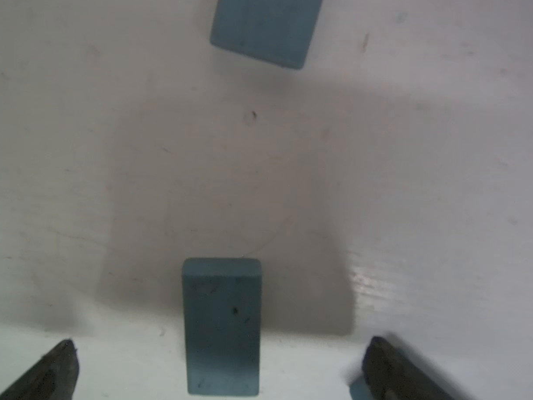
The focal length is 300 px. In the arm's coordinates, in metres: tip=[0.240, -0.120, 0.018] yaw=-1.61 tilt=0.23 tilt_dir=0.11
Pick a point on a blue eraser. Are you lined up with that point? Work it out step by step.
Blue eraser: at (221, 328)
Spot straight below the gripper: (223, 351)
Error right in the image ≈ 0.000 m
Error up in the image ≈ 0.008 m
Image right, in the arm's axes = (cos(yaw), sin(yaw)) = (cos(-1.61), sin(-1.61)) = (-0.039, -0.999)
Image up, in the arm's axes = (-sin(yaw), cos(yaw)) = (0.999, -0.039)
Move = error right × image right + error up × image up = 0.000 × (-0.039, -0.999) + 0.008 × (0.999, -0.039) = (0.008, 0.000) m
New position = tip + move = (0.240, -0.120) + (0.008, 0.000) = (0.248, -0.120) m
Distance to move = √(0.008² + 0.000²) = 0.008 m
Lined up (within 0.02 m)? 0.008 < 0.02, so yes
